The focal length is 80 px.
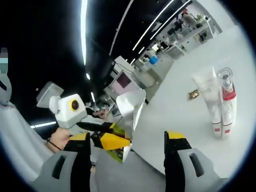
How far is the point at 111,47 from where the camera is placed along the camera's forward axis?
3.37 meters

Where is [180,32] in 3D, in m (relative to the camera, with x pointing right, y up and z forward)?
(2.597, 3.069, 2.580)

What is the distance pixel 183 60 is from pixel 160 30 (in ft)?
16.94

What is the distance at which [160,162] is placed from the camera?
0.21 meters

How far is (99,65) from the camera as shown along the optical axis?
71.2cm

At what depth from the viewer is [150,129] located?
43.4 centimetres

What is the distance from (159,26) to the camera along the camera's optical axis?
3711mm

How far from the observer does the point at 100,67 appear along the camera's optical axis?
2.348 ft

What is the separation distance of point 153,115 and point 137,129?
0.486 feet

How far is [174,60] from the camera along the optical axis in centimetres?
179.1

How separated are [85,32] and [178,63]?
1.93 m

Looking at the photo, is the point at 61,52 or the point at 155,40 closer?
the point at 61,52

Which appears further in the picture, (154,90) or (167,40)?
(167,40)

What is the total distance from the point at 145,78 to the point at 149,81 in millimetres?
185

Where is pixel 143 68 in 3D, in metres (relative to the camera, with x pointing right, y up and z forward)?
(0.723, 1.182, 3.515)

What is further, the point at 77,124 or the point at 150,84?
the point at 150,84

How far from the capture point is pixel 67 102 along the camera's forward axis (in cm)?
14.6
